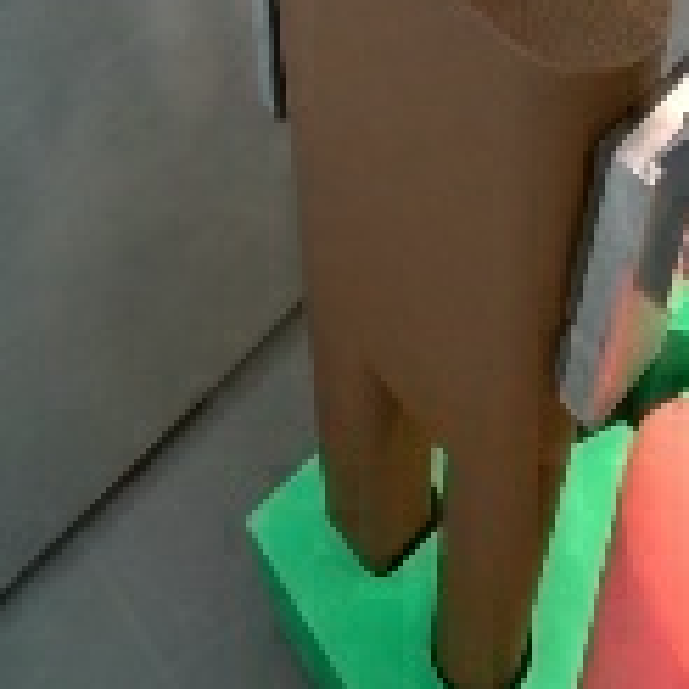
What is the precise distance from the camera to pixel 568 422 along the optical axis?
155 mm

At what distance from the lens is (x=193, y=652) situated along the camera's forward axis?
0.28 meters

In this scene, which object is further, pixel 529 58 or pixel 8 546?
pixel 8 546

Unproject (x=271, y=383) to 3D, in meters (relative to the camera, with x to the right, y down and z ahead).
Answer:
(-0.027, 0.011, 0.334)

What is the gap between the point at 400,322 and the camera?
0.535 feet

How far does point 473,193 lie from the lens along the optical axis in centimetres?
12.6

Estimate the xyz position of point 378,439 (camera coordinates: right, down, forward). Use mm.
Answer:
(8, 17, 206)

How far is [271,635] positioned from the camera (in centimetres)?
28.5

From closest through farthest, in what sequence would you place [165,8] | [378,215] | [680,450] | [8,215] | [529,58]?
[529,58], [680,450], [378,215], [8,215], [165,8]

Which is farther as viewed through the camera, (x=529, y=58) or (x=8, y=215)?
(x=8, y=215)

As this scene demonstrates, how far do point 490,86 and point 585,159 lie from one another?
1.4cm

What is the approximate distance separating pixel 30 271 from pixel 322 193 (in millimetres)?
167

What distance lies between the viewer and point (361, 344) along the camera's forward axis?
7.18 inches

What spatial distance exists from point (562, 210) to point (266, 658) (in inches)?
7.66

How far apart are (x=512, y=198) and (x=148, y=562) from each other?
0.22 metres

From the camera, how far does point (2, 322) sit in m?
0.30

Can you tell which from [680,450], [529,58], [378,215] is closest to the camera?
[529,58]

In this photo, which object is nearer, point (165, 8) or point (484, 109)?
point (484, 109)

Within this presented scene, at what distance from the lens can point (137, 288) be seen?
1.034 ft

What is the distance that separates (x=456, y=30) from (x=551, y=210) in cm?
2.2

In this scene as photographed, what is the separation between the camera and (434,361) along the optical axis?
0.16 m

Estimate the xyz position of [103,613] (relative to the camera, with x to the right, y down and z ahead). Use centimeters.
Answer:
(-8.0, 6.8, 29.6)

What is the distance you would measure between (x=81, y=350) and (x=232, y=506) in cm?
6.6
